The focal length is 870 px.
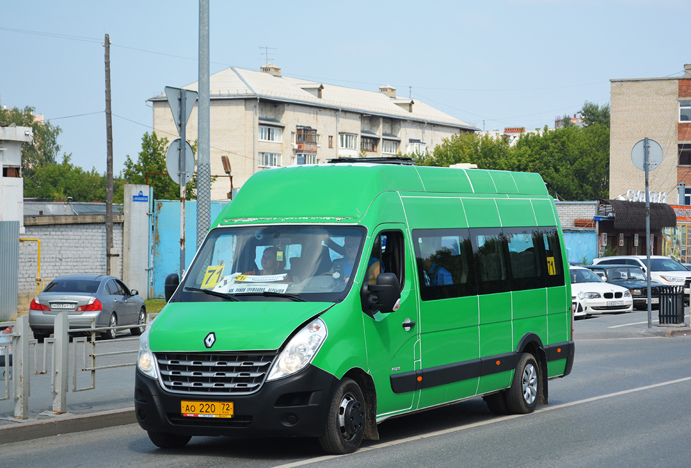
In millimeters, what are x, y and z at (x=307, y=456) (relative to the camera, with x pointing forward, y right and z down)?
(7422, -322, 1904)

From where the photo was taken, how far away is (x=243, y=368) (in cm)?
700

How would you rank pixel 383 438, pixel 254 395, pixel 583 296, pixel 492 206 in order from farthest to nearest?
pixel 583 296, pixel 492 206, pixel 383 438, pixel 254 395

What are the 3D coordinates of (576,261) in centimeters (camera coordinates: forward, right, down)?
(4612, 1224, 144)

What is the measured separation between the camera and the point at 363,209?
8062 mm

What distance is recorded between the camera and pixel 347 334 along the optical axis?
24.1 ft

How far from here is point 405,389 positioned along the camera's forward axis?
8.09 m

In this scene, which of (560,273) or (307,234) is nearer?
(307,234)

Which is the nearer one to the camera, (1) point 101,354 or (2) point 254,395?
(2) point 254,395

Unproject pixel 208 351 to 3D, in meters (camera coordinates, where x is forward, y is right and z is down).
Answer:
(7.03, -1.11, 0.95)

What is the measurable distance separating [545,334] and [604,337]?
10.4 metres

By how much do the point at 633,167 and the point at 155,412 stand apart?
6770cm

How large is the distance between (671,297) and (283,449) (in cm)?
1676

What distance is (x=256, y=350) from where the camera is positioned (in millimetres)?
6938

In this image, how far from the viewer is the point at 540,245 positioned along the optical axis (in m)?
10.9

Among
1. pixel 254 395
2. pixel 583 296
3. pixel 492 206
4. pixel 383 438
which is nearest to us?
pixel 254 395

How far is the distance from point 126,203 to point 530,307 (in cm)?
2015

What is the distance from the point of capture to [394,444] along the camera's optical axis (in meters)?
8.11

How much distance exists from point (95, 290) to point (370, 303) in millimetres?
14534

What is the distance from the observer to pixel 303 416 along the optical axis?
7012mm

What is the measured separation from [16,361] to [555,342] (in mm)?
6351

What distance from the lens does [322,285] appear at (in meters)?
7.59

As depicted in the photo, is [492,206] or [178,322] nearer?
[178,322]
